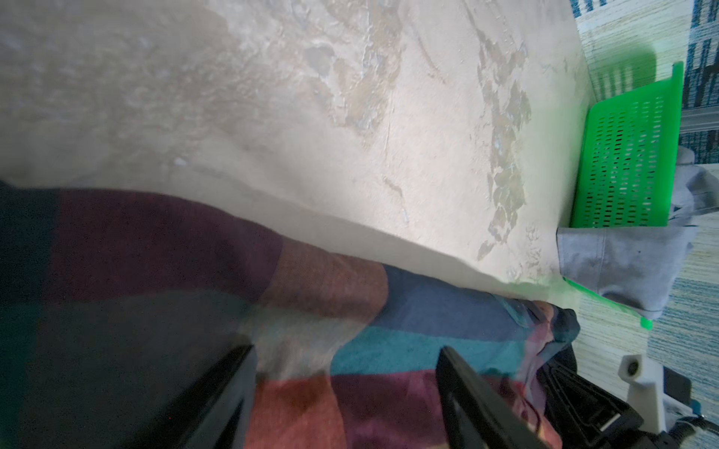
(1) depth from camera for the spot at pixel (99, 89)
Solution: Approximately 6.8 centimetres.
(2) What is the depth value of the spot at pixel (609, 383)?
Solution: Approximately 52.3 centimetres.
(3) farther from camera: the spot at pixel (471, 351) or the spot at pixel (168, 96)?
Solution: The spot at pixel (471, 351).
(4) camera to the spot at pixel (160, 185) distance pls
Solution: Approximately 7.8 centimetres.
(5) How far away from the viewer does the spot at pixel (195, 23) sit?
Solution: Approximately 8.0 centimetres.
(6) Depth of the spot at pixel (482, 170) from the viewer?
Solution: Approximately 21.1 centimetres.
